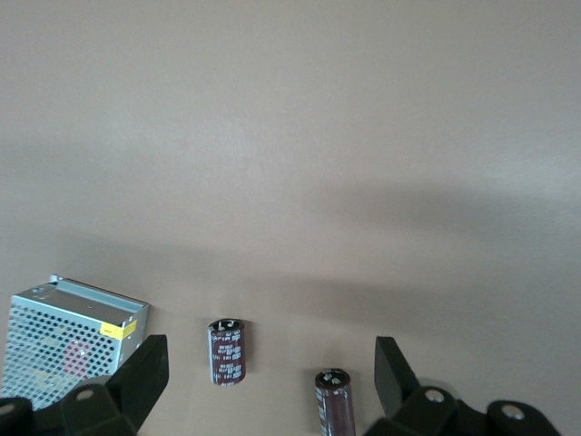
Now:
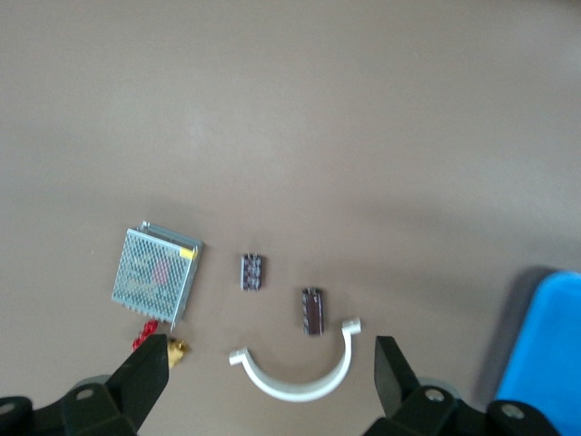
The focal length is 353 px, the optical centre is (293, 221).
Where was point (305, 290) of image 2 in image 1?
[320, 376]
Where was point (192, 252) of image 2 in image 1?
[122, 328]
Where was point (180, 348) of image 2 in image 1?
out of view
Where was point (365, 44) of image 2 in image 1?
out of view
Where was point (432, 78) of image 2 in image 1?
out of view
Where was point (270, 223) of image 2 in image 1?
[254, 267]
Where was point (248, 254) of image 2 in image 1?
[219, 321]
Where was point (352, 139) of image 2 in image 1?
[383, 112]
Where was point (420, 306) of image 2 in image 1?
[522, 392]
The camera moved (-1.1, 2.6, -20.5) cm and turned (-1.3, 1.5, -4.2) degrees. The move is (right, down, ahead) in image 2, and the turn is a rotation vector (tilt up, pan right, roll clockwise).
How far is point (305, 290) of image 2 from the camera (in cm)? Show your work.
Same point in image 1: (320, 376)
Lens distortion: small
Corrected for the turn = (320, 376) rotated by (1.3, -1.5, 4.2) degrees = (300, 368)
Disparity in y = 368 − 290 = 78 px
Pixels from centre = 368 − 221 = 147 px
Depth = (focal length × move down − pixels from centre × move ahead) ÷ disparity = (353 × 2.6 − 147 × (-20.5)) ÷ 78 = (917.8 − (-3013.5)) ÷ 78 = 3931.3 ÷ 78 = 50.4 cm
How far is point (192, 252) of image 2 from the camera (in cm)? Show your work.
Same point in image 1: (122, 328)
Lens distortion: small
Corrected for the turn = (122, 328) rotated by (1.3, -1.5, 4.2) degrees = (104, 307)
Disparity in x = 104 − 192 = -88 px
Pixels from centre = 104 − 293 = -189 px
Depth = (focal length × move right − pixels from centre × move ahead) ÷ disparity = (353 × (-1.1) − (-189) × (-20.5)) ÷ (-88) = (-388.3 − 3874.5) ÷ (-88) = -4262.8 ÷ (-88) = 48.4 cm
